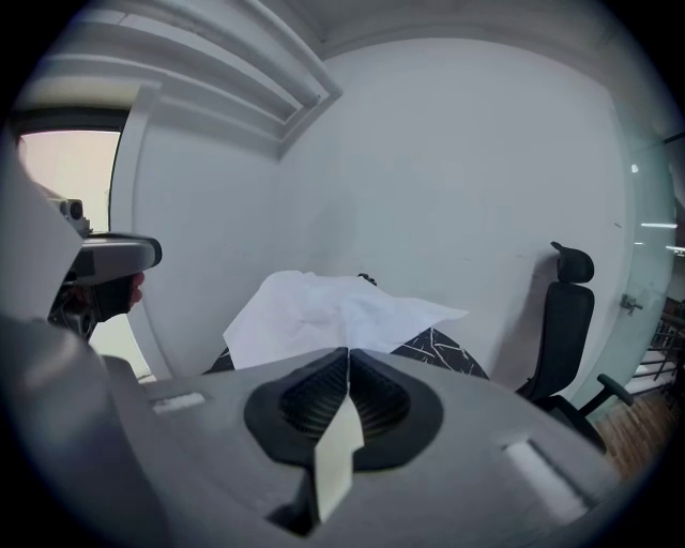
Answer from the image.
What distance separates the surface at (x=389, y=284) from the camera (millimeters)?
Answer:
883 mm.
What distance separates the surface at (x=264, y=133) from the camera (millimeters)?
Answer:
923 mm.
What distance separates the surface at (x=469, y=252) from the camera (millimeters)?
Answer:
675 mm.
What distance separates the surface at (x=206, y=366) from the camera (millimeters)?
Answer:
832 mm.
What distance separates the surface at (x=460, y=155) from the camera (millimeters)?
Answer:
601 mm.
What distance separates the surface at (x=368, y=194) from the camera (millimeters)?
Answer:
845 mm.
